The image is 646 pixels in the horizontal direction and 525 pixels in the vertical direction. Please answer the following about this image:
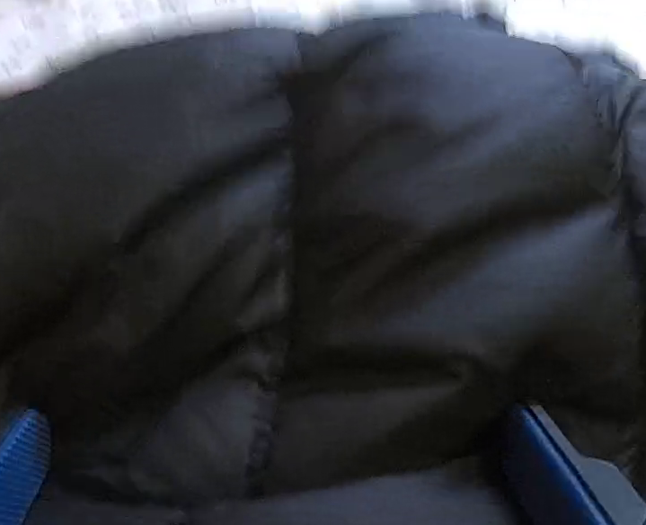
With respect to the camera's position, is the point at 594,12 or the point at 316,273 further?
the point at 594,12

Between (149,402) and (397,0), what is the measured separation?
1.129 feet

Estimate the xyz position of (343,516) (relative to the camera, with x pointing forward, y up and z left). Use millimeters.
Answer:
(118, -58, -6)

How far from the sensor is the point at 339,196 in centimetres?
14.0

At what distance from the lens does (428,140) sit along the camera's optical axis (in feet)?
0.470

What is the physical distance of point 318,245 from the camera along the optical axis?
0.458 feet

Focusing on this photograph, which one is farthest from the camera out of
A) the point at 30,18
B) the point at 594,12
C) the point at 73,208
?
the point at 594,12

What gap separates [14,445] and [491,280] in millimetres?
115

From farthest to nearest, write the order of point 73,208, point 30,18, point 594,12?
point 594,12
point 30,18
point 73,208

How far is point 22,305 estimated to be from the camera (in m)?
0.123

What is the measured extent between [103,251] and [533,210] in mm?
108

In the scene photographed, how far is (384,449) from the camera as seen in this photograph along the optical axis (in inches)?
5.01

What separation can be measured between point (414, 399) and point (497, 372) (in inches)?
0.84

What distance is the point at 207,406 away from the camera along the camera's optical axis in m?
0.129

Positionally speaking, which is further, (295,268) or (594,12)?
(594,12)

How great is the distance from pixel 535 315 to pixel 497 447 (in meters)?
0.034

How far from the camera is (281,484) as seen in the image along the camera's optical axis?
0.125m

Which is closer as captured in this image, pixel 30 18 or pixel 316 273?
pixel 316 273

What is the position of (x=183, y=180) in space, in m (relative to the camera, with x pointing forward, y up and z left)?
(0.130, 0.020, 0.033)

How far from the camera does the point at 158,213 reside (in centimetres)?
12.8

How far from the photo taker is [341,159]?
0.144 metres

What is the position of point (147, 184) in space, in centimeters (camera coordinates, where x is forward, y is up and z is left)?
(12.6, 1.8, 4.1)
